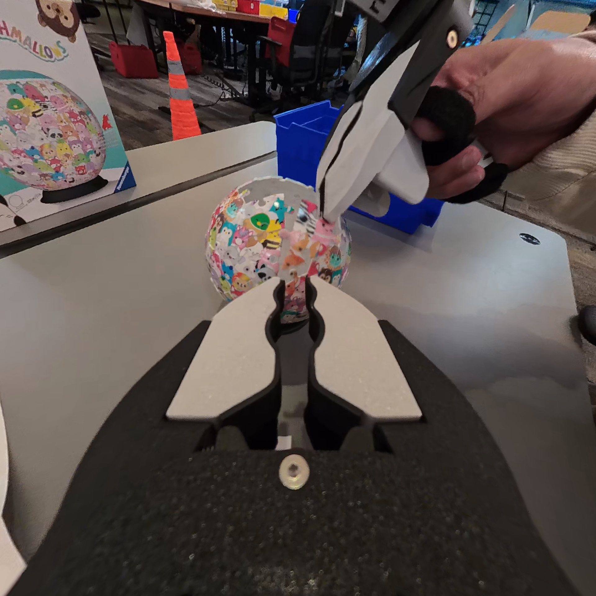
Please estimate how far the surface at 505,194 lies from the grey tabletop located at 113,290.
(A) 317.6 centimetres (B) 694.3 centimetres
(A)
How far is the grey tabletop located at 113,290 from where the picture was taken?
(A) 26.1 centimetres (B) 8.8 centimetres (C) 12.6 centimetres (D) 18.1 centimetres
(A)
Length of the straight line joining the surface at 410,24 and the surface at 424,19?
0.7 centimetres
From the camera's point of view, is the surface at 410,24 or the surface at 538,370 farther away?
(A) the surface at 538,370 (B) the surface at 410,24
(A)
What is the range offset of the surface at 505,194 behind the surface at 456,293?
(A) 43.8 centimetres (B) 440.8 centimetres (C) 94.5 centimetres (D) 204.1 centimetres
(D)
